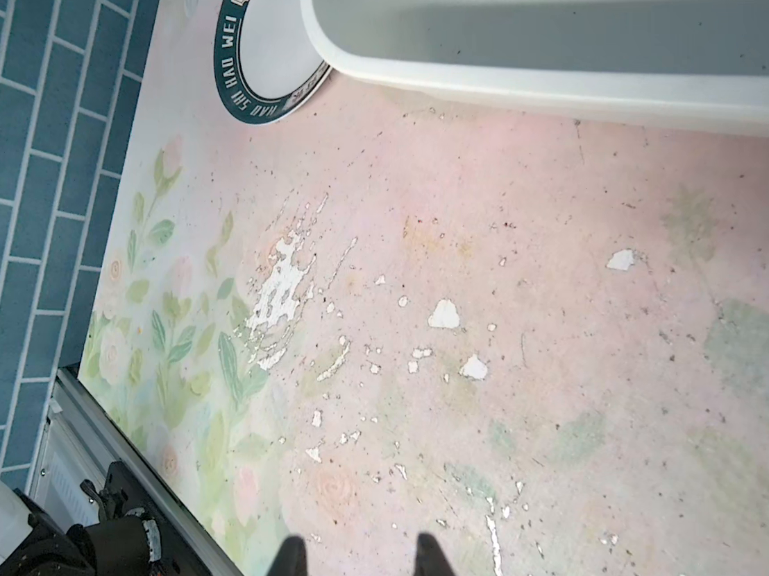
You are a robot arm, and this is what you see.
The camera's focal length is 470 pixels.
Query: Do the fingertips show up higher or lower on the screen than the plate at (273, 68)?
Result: Lower.
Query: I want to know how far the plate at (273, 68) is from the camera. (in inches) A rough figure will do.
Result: Approximately 16 inches.
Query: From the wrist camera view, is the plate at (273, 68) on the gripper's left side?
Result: Yes.
